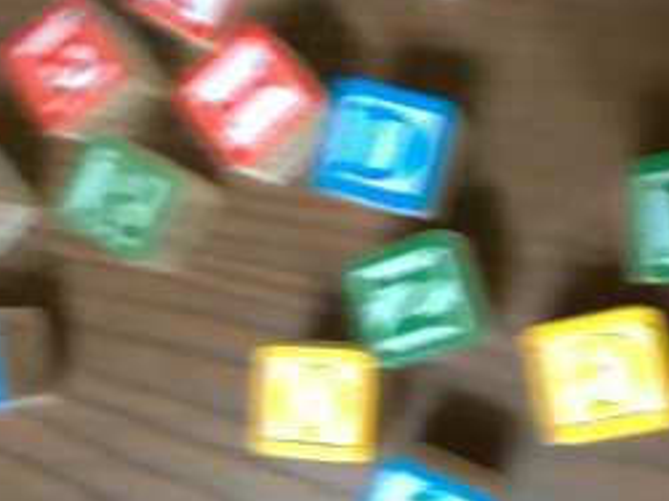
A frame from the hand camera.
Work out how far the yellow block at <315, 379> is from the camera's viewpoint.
Along the camera's viewing axis, the yellow block at <315, 379> is 229 millimeters out.
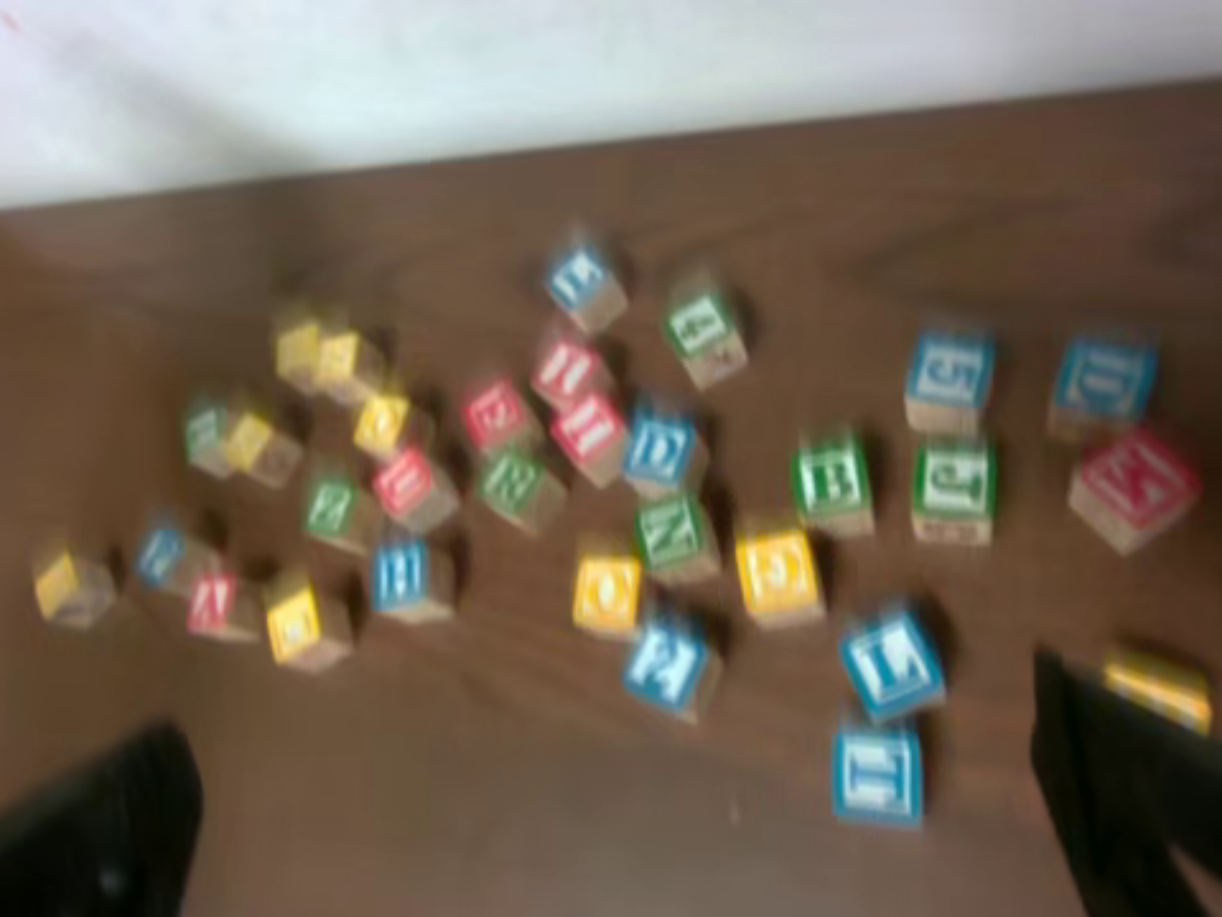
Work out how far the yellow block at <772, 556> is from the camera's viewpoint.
Along the camera's viewing axis, the yellow block at <772, 556> is 346 millimeters out.
